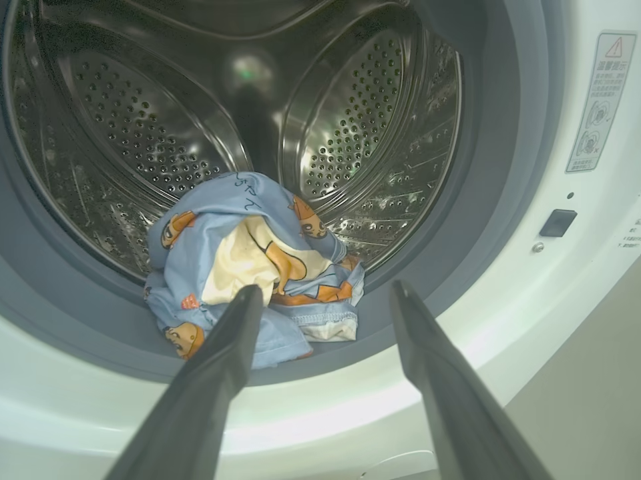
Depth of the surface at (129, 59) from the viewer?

435 millimeters

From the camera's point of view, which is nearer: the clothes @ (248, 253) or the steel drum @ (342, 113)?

The clothes

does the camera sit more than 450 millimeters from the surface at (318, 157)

Yes

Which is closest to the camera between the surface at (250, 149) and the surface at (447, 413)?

The surface at (447, 413)

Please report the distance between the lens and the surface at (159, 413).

62 millimeters

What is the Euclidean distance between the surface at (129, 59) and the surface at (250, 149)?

188 millimeters

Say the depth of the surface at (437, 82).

466 millimeters

